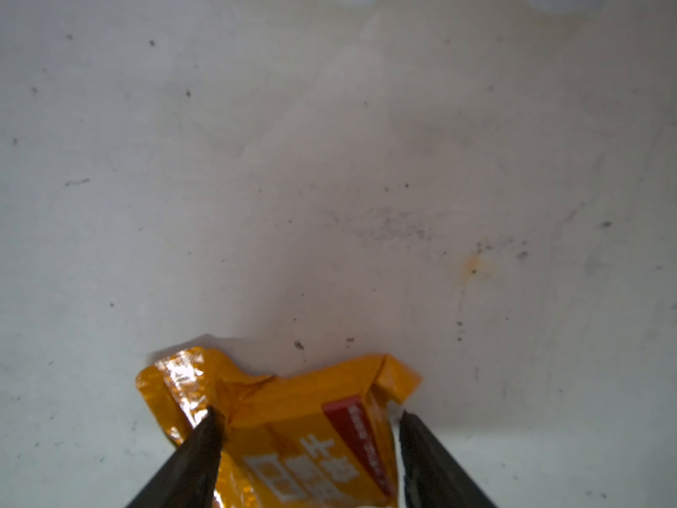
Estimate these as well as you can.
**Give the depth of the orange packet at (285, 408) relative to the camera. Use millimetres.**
74

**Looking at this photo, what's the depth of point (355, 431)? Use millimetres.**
70

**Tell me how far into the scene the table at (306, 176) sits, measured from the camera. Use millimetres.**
84

